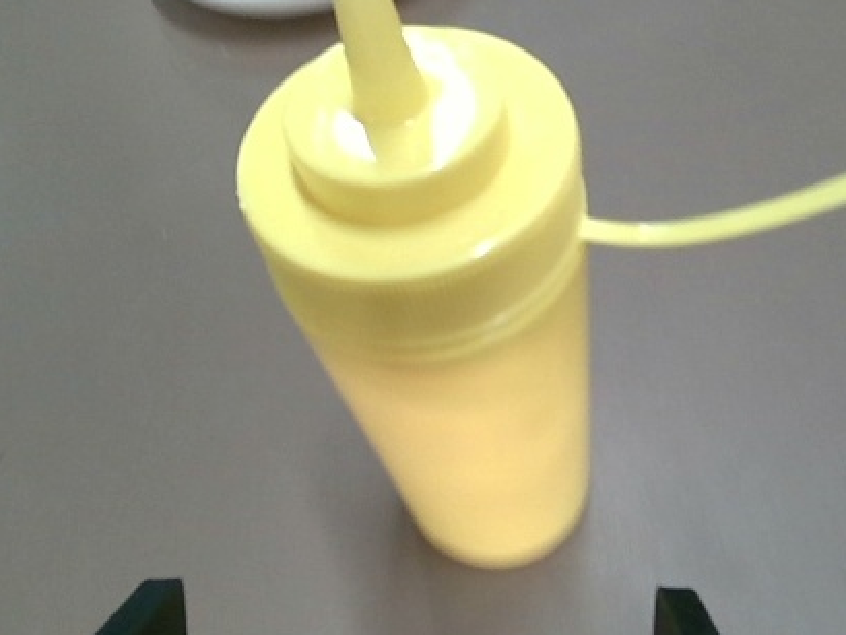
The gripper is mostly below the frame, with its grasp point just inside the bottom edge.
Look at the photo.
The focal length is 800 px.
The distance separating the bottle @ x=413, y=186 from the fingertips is 90 millimetres.
